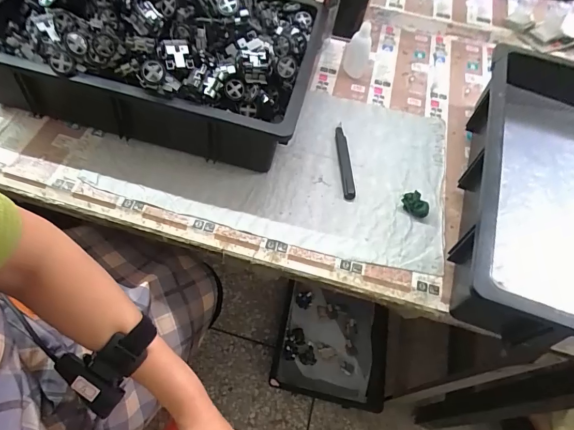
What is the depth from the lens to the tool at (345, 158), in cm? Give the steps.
Edges: (337, 125), (351, 201)
True span parallel to the image plane ≈ 11.3 cm
Span in the image = √((351 − 337)² + (201 − 125)²) = 77 px
Focal length ≈ 380 px
Depth = focal length × true span ÷ span in the image = 380 × 11.3 ÷ 77 = 55.8 cm
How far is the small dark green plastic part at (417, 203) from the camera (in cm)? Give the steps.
Edges: (417, 190), (417, 219)
True span parallel to the image plane ≈ 4.0 cm
Span in the image = 219 − 190 = 29 px
Depth = focal length × true span ÷ span in the image = 380 × 4.0 ÷ 29 = 52.4 cm
